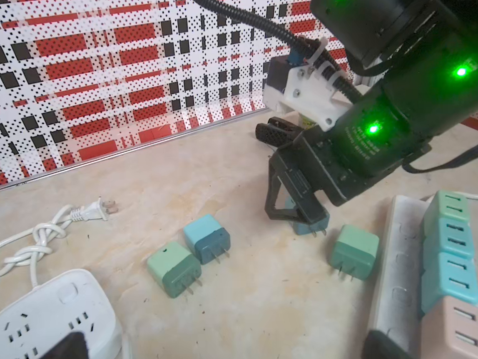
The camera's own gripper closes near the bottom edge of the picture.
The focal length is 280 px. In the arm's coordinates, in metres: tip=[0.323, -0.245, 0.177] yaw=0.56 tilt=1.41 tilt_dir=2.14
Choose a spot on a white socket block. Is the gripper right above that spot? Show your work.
White socket block: at (52, 321)
Going straight down, the gripper lands: below the image
Gap right in the image ≈ -0.157 m
Gap up in the image ≈ 0.092 m
Image right, in the arm's axes = (cos(yaw), sin(yaw)) = (cos(0.56), sin(0.56)) = (0.847, 0.531)
Image up, in the arm's axes = (-sin(yaw), cos(yaw)) = (-0.531, 0.847)
Move = gap right × image right + gap up × image up = -0.157 × (0.847, 0.531) + 0.092 × (-0.531, 0.847) = (-0.182, -0.005) m
New position = tip + move = (0.323, -0.245) + (-0.182, -0.005) = (0.141, -0.250) m
Distance to move = √((-0.182)² + (-0.005)²) = 0.182 m
Lined up (within 0.02 m)? 0.182 ≥ 0.02, so no
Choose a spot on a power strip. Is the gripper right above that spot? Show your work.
Power strip: at (399, 279)
Going straight down, the gripper lands: below the image
Gap right in the image ≈ 0.160 m
Gap up in the image ≈ 0.120 m
Image right, in the arm's axes = (cos(yaw), sin(yaw)) = (cos(0.56), sin(0.56)) = (0.847, 0.531)
Image up, in the arm's axes = (-sin(yaw), cos(yaw)) = (-0.531, 0.847)
Move = gap right × image right + gap up × image up = 0.160 × (0.847, 0.531) + 0.120 × (-0.531, 0.847) = (0.072, 0.187) m
New position = tip + move = (0.323, -0.245) + (0.072, 0.187) = (0.395, -0.058) m
Distance to move = √(0.072² + 0.187²) = 0.200 m
Lined up (within 0.02 m)? 0.200 ≥ 0.02, so no
